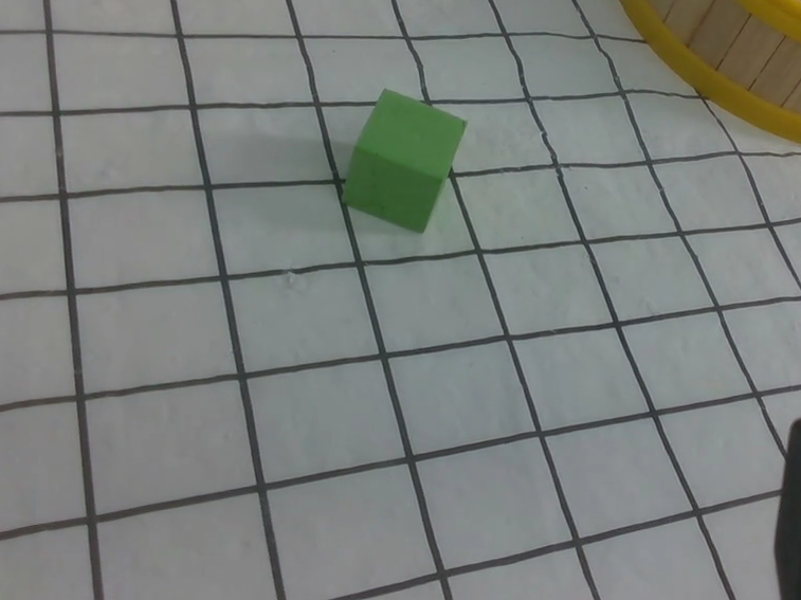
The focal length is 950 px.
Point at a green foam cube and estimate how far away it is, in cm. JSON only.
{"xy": [411, 133], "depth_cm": 36.9}
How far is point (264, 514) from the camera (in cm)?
29.8
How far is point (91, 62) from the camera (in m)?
0.381
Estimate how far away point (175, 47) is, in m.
0.400
